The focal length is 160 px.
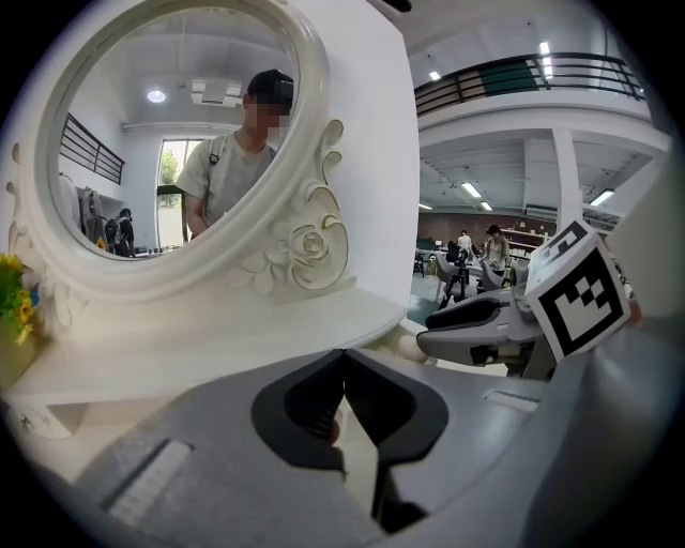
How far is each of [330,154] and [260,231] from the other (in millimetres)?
172

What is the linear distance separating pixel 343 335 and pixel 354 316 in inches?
2.01

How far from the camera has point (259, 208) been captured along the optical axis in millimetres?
192

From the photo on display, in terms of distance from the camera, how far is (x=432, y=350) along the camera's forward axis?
5.65 inches

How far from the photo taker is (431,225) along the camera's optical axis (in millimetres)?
4846

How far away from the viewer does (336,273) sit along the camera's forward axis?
0.304 m

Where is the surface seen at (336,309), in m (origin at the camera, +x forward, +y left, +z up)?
(0.257, 0.009, -0.060)

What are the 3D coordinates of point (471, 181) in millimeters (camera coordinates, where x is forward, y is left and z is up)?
(3237, -3393, 2414)

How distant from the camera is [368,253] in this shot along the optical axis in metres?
0.379

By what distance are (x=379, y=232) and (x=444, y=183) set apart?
4.735m

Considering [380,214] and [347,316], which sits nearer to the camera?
[347,316]

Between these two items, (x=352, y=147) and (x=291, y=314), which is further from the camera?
(x=352, y=147)

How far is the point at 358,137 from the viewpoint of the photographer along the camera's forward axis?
0.934 ft

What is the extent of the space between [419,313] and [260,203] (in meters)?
2.307

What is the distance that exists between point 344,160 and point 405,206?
0.254m

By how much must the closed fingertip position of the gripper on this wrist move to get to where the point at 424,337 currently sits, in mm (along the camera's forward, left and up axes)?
(45, -80, -16)

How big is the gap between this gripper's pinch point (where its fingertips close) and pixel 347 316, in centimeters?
12.8

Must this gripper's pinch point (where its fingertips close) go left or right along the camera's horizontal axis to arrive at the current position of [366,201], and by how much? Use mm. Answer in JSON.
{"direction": "right", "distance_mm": 46}

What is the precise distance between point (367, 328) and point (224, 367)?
0.171 meters

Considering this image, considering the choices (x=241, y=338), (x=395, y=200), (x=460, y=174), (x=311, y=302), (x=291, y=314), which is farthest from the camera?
(x=460, y=174)

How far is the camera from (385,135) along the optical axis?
0.337m

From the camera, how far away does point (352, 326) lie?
209 millimetres

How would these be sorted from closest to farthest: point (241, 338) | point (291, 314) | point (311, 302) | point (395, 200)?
point (241, 338) < point (291, 314) < point (311, 302) < point (395, 200)

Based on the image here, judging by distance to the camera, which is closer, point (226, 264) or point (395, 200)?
point (226, 264)

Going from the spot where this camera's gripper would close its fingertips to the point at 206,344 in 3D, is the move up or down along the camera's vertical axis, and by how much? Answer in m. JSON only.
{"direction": "down", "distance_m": 0.031}

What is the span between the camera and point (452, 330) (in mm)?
139

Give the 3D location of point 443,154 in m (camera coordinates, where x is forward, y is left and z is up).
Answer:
(2.375, -1.933, 2.266)
